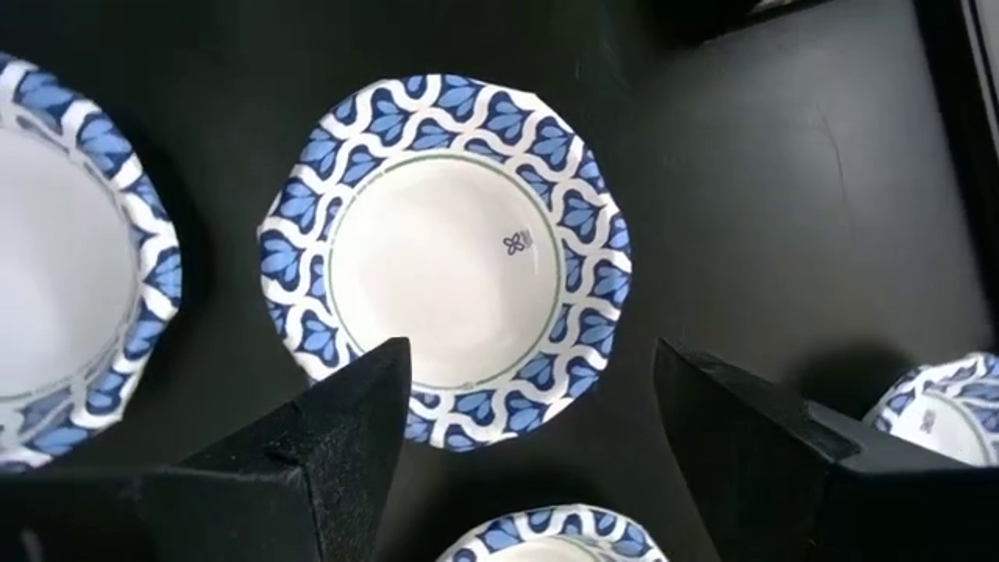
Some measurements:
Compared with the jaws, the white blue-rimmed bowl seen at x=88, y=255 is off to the left.
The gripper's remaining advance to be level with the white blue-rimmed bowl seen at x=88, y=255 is 14cm.
